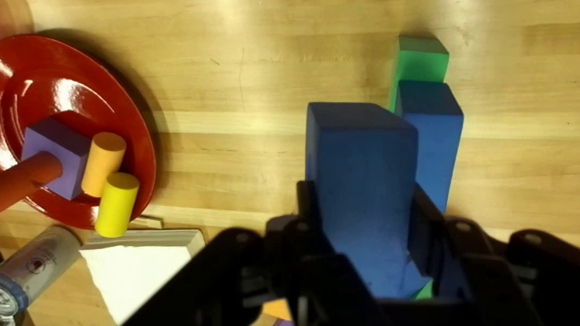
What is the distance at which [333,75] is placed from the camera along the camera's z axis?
394mm

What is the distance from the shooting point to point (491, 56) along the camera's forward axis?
1.172ft

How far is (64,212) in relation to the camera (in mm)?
534

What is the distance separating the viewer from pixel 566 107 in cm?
36.3

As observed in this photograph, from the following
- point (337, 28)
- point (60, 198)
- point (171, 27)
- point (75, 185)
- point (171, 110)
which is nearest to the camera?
point (337, 28)

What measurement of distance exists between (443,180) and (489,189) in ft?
0.63

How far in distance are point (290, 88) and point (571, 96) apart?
0.849ft

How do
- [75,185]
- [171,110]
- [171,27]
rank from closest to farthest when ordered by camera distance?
[171,27]
[171,110]
[75,185]

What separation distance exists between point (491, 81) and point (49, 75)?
479 millimetres

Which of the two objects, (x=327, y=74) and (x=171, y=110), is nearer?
(x=327, y=74)

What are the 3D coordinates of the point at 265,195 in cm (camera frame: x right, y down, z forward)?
(-2.9, 4.0, 47.5)

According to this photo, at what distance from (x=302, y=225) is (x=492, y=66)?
0.32 metres

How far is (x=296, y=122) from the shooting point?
1.395ft

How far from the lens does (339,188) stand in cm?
14.6

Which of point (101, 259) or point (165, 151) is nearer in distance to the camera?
point (165, 151)

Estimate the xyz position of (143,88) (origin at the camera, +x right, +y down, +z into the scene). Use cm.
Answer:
(-16.7, -8.5, 44.9)

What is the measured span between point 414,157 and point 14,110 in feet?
1.74

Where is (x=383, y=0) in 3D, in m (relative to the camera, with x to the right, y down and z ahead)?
(0.084, -0.146, 0.356)

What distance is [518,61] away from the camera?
35.4cm

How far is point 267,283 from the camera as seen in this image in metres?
0.12

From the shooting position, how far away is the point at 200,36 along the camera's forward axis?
40.7cm

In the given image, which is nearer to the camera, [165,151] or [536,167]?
[536,167]

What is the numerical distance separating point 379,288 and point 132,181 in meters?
0.39
